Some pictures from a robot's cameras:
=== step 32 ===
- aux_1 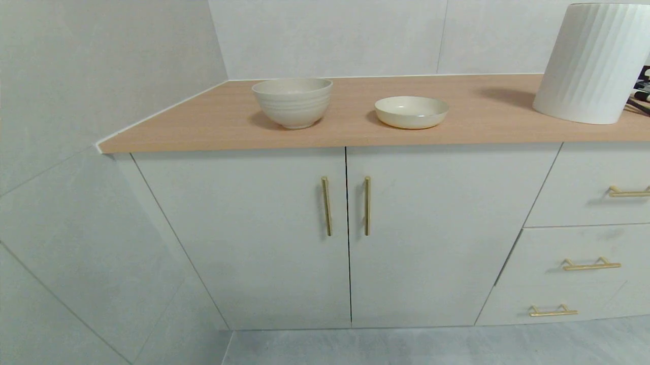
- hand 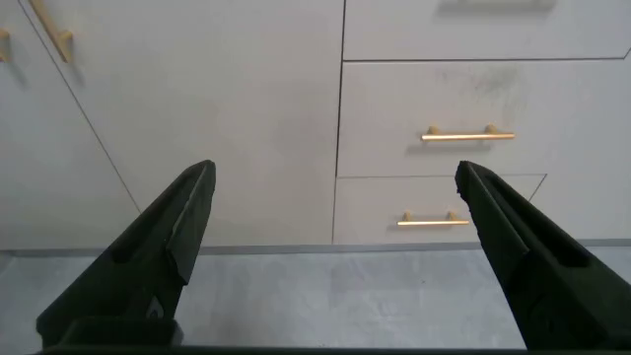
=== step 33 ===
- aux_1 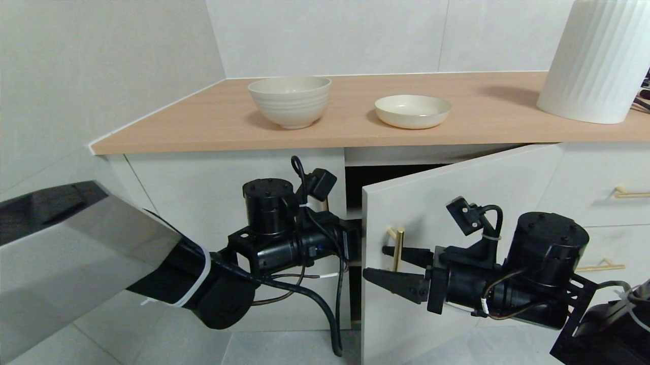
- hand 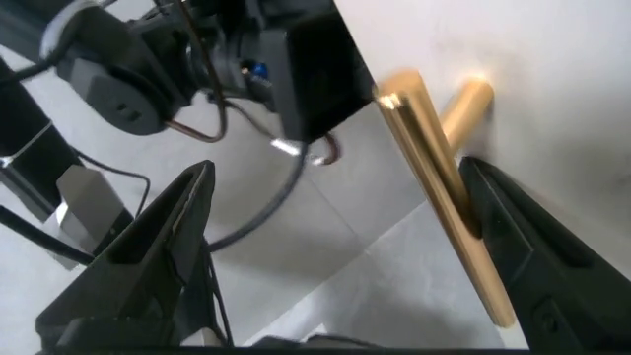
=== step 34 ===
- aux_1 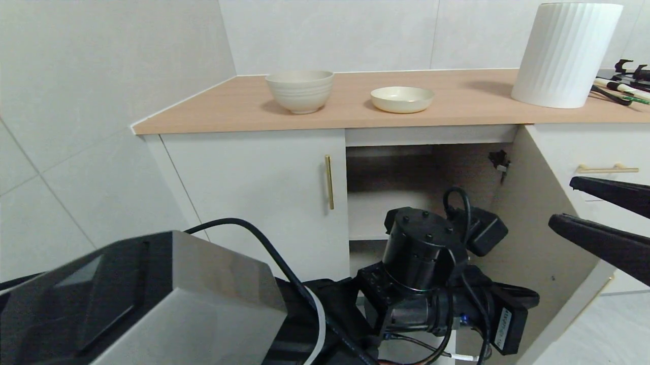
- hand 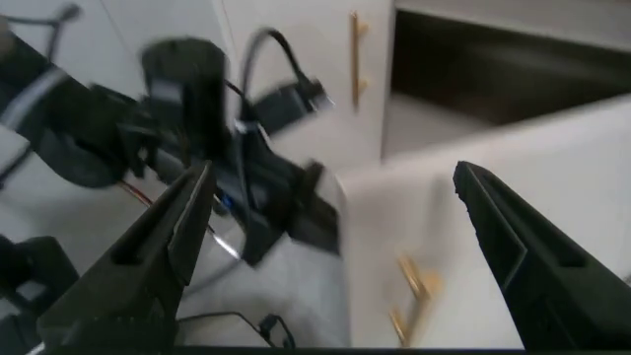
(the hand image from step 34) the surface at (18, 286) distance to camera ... 48.1 centimetres
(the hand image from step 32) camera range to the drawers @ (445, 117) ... 54.8 centimetres
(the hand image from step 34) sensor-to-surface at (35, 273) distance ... 49.6 centimetres
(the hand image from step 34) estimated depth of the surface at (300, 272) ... 93.9 centimetres
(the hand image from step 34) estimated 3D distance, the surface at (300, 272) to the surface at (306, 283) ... 3.8 centimetres
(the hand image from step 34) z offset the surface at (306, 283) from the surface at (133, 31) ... 31.1 centimetres
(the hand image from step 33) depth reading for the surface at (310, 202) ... 75.1 centimetres
